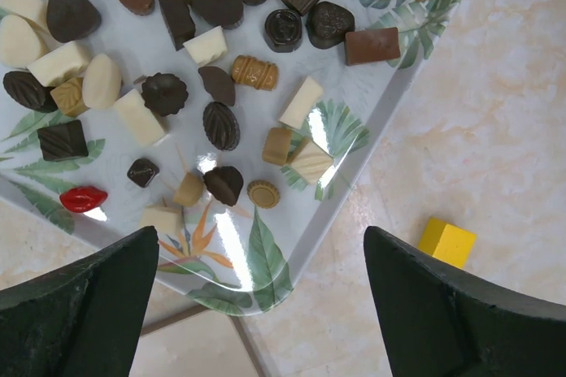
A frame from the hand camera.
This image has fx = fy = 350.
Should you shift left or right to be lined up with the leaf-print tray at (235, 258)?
Left
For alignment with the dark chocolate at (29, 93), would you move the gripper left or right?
Left
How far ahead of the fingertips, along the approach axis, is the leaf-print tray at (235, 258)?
0.051 m
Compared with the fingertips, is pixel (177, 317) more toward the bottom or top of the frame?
Bottom
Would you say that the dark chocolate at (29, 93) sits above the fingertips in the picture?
Yes
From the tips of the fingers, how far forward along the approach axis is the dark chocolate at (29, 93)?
0.124 m
